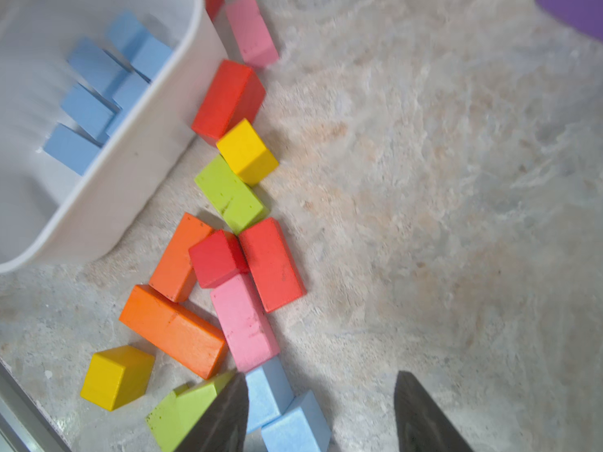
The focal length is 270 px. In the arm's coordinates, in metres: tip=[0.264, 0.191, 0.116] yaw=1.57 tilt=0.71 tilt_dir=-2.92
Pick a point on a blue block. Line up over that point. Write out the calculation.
Blue block: pixel (271, 395)
Where the gripper would land: (349, 339)
Error right in the picture ~ -0.047 m
Error up in the picture ~ -0.029 m
Picture right, in the arm's axes = (cos(yaw), sin(yaw)) = (cos(1.57), sin(1.57)) = (0.001, 1.000)
Picture up, in the arm's axes = (-sin(yaw), cos(yaw)) = (-1.000, 0.001)
Move = error right * picture right + error up * picture up = -0.047 * (0.001, 1.000) + (-0.029) * (-1.000, 0.001) = (0.029, -0.047) m
Goal = tip + move = (0.264, 0.191) + (0.029, -0.047) = (0.293, 0.144) m
Distance to move = sqrt(0.029**2 + (-0.047)**2) = 0.055 m
Lined up before the move (within 0.02 m)? 0.055 >= 0.02, so no
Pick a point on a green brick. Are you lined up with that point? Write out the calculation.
Green brick: pixel (231, 196)
Where the gripper would land: (349, 339)
Error right in the picture ~ -0.091 m
Error up in the picture ~ 0.099 m
Picture right, in the arm's axes = (cos(yaw), sin(yaw)) = (cos(1.57), sin(1.57)) = (0.001, 1.000)
Picture up, in the arm's axes = (-sin(yaw), cos(yaw)) = (-1.000, 0.001)
Move = error right * picture right + error up * picture up = -0.091 * (0.001, 1.000) + 0.099 * (-1.000, 0.001) = (-0.099, -0.091) m
Goal = tip + move = (0.264, 0.191) + (-0.099, -0.091) = (0.165, 0.100) m
Distance to move = sqrt((-0.099)**2 + (-0.091)**2) = 0.134 m
Lined up (within 0.02 m)? 0.134 >= 0.02, so no
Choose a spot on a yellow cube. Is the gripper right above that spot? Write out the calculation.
Yellow cube: pixel (121, 366)
Where the gripper would land: (349, 339)
Error right in the picture ~ -0.160 m
Error up in the picture ~ -0.019 m
Picture right, in the arm's axes = (cos(yaw), sin(yaw)) = (cos(1.57), sin(1.57)) = (0.001, 1.000)
Picture up, in the arm's axes = (-sin(yaw), cos(yaw)) = (-1.000, 0.001)
Move = error right * picture right + error up * picture up = -0.160 * (0.001, 1.000) + (-0.019) * (-1.000, 0.001) = (0.019, -0.160) m
Goal = tip + move = (0.264, 0.191) + (0.019, -0.160) = (0.283, 0.031) m
Distance to move = sqrt(0.019**2 + (-0.160)**2) = 0.161 m
Lined up (within 0.02 m)? 0.161 >= 0.02, so no
